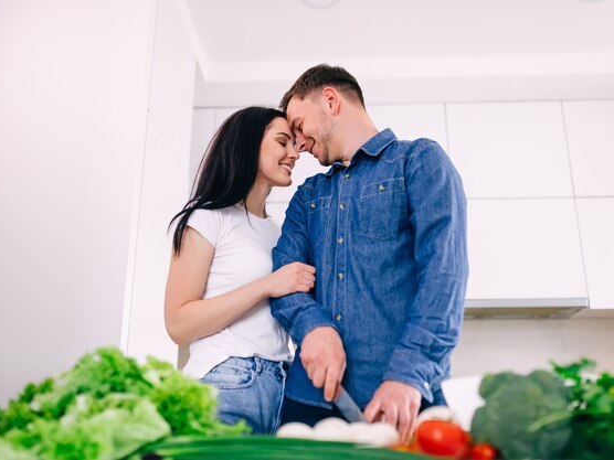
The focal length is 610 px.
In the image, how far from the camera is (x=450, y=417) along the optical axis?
615mm

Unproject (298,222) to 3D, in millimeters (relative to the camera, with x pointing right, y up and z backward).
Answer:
(-18, 17, -1312)

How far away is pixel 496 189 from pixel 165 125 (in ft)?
4.97

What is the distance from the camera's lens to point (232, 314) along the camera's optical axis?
1191 mm

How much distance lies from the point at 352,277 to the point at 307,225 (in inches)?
8.1

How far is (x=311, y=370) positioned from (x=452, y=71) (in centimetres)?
199

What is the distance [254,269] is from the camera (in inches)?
51.0

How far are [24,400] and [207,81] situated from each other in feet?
7.17

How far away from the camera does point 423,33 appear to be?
251 centimetres

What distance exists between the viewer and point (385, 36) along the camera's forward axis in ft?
8.30

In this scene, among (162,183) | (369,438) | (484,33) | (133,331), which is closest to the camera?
(369,438)

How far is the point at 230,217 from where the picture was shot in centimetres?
134

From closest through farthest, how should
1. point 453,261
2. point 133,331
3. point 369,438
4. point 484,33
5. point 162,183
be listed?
point 369,438 < point 453,261 < point 133,331 < point 162,183 < point 484,33

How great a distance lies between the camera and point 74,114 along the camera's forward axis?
5.87 feet

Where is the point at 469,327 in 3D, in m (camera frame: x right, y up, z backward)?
(0.78, -0.47, -2.91)

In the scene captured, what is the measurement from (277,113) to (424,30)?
1227 millimetres

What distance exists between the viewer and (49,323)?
1.64 meters

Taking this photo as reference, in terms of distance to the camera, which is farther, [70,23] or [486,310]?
[486,310]

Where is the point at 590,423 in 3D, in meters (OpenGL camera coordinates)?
(0.26, -0.18, -0.56)

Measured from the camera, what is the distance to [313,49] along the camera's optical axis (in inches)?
103

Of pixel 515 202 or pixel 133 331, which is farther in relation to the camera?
pixel 515 202

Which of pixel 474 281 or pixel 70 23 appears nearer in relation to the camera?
pixel 70 23

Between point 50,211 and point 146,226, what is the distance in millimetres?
264
